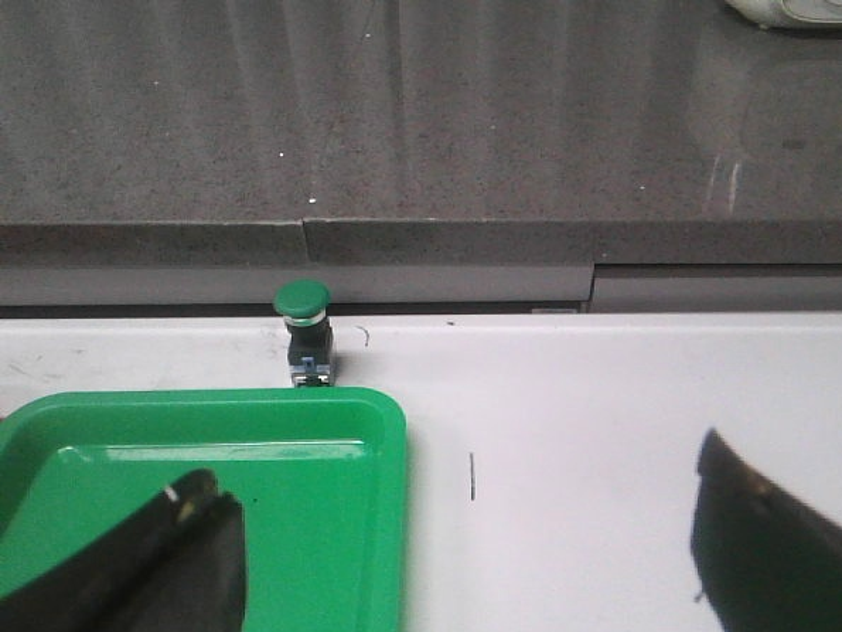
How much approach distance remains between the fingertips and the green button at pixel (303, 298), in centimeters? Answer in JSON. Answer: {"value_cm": 35.6}
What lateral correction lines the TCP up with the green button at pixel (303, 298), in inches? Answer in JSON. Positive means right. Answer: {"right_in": -4.1}
